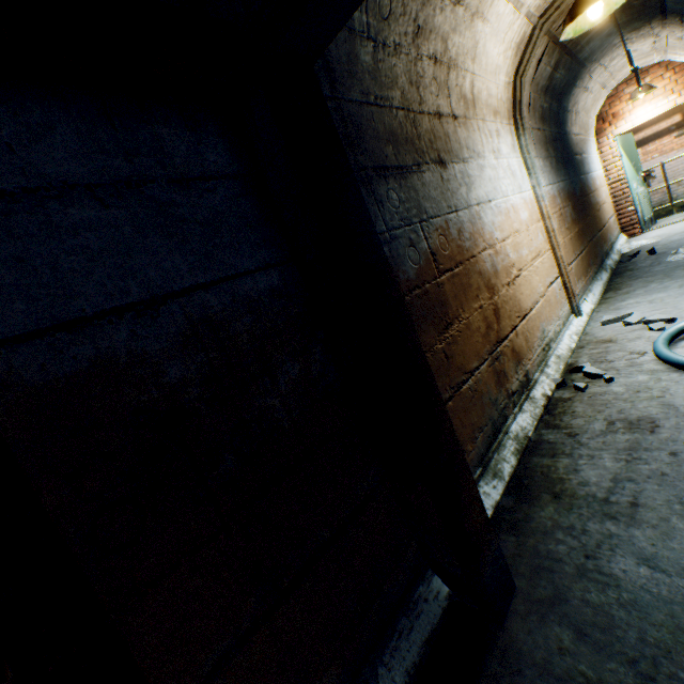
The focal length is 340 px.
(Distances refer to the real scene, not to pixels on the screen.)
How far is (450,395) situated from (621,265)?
5665 mm

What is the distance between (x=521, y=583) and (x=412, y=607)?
0.47 metres

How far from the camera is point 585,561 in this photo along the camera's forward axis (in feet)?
4.63

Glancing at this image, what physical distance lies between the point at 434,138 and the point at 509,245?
3.74 feet

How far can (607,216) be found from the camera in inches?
266

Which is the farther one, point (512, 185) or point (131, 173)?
point (512, 185)

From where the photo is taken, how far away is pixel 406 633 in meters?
1.33

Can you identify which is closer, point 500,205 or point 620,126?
point 500,205

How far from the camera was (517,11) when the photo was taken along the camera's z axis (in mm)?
2814

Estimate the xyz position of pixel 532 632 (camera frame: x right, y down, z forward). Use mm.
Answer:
(697, 1061, 1250)

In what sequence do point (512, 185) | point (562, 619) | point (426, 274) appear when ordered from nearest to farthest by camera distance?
point (562, 619) → point (426, 274) → point (512, 185)

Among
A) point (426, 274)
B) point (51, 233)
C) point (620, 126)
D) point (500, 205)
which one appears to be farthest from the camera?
point (620, 126)

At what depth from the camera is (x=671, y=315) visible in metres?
3.19

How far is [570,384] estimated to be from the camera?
2.77 metres

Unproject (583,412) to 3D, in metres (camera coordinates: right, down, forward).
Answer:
(1.66, 0.48, 2.36)

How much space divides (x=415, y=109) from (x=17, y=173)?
2124 millimetres

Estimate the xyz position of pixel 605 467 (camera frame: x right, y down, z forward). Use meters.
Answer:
(1.41, 0.67, 1.83)

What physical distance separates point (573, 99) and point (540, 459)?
6.02 meters

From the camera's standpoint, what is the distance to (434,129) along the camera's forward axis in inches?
91.5

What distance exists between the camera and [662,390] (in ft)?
7.34

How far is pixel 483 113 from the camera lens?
9.72 ft

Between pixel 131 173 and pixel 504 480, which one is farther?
pixel 504 480

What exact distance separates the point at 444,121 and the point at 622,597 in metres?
2.79
